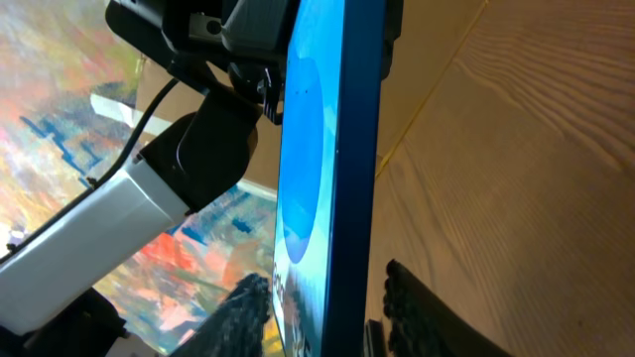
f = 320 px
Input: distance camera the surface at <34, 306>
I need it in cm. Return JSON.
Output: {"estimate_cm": 23.9}
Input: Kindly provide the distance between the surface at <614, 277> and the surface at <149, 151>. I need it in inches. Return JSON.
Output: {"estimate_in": 13.9}
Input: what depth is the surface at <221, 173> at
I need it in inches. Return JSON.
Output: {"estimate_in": 8.5}
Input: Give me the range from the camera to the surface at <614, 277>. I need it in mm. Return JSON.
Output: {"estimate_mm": 244}
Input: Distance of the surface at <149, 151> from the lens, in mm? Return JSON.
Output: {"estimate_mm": 210}
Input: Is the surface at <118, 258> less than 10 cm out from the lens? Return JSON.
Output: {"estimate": false}
